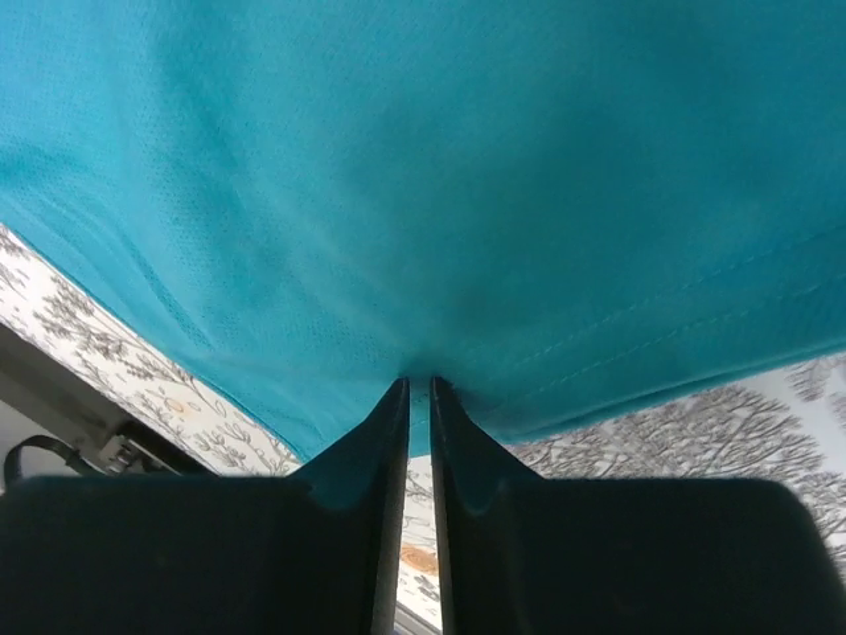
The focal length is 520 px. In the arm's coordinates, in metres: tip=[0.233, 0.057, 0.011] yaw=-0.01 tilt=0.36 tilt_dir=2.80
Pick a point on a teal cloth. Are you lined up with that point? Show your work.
Teal cloth: at (569, 208)
Where the gripper would land: (420, 386)
Gap right in the picture ~ 0.030 m
Gap up in the picture ~ 0.065 m
Picture right, in the arm's axes = (cos(yaw), sin(yaw)) = (cos(-0.01), sin(-0.01)) = (1.000, -0.010)
Picture up, in the arm's axes = (-sin(yaw), cos(yaw)) = (0.010, 1.000)
Move = gap right * picture right + gap up * picture up = 0.030 * (1.000, -0.010) + 0.065 * (0.010, 1.000) = (0.031, 0.065) m
Target = tip + move = (0.233, 0.057) + (0.031, 0.065) = (0.264, 0.122) m
Length of the move = sqrt(0.031**2 + 0.065**2) = 0.072 m
Lined up (within 0.02 m)? 0.072 >= 0.02, so no
